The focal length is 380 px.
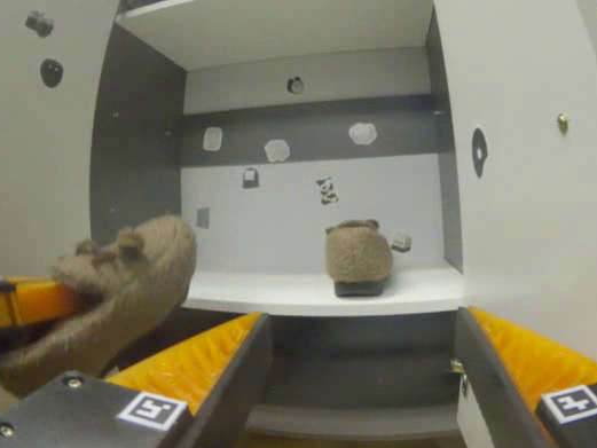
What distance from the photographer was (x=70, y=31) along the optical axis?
0.356 metres

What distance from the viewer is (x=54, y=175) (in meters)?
0.385

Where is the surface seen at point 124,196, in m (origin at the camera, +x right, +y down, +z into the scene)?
(-0.280, -0.038, 0.541)

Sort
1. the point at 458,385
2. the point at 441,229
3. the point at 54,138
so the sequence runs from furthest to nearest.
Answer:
1. the point at 441,229
2. the point at 458,385
3. the point at 54,138

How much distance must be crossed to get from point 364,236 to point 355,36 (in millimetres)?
424

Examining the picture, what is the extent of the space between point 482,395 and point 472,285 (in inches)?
8.97

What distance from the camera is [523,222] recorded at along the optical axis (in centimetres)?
18.5

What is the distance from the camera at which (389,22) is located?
50.1 centimetres

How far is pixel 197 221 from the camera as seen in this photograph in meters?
0.722

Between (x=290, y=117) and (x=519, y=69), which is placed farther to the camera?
(x=290, y=117)

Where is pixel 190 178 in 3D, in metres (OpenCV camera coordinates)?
(-0.221, -0.098, 0.720)

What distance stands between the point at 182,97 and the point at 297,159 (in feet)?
0.962

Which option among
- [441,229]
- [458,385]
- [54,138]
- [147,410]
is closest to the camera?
[147,410]

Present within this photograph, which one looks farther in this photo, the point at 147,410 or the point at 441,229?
the point at 441,229

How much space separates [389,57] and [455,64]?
1.206 ft

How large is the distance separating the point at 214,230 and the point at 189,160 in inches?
6.59

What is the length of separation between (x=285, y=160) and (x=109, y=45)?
0.393 metres

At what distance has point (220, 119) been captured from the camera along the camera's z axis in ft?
2.291

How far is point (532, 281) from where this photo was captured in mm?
173

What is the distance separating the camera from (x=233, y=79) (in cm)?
68.7

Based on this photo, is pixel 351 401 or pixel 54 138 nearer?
pixel 54 138

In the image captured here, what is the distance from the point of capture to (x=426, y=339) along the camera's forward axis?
622 mm

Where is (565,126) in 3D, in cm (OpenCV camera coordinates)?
(11.3, -4.3, 12.1)
